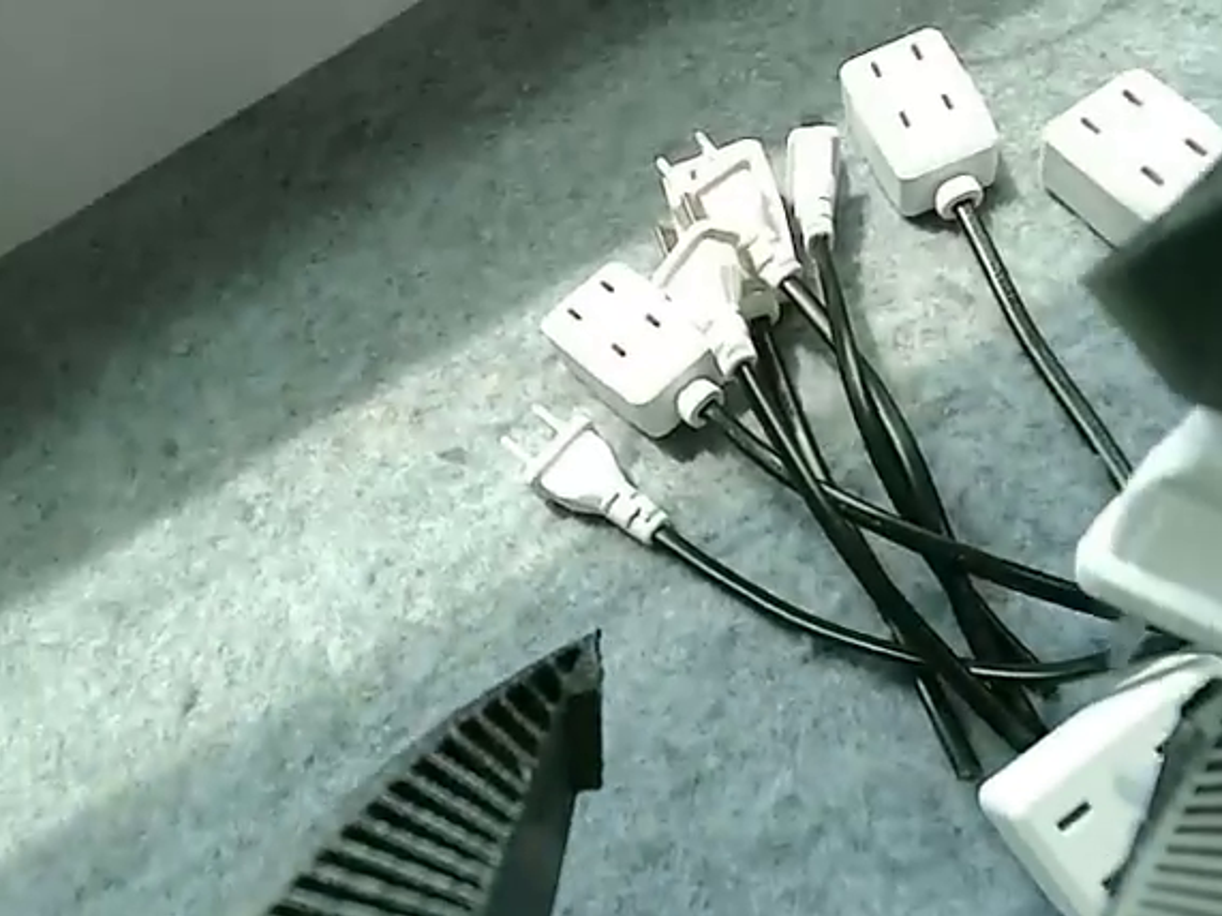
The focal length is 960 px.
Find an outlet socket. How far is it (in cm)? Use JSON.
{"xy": [632, 345], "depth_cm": 24.9}
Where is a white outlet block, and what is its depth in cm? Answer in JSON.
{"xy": [1077, 805], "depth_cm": 16.7}
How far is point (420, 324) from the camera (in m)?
0.308
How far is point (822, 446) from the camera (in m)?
0.242
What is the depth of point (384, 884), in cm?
8.6
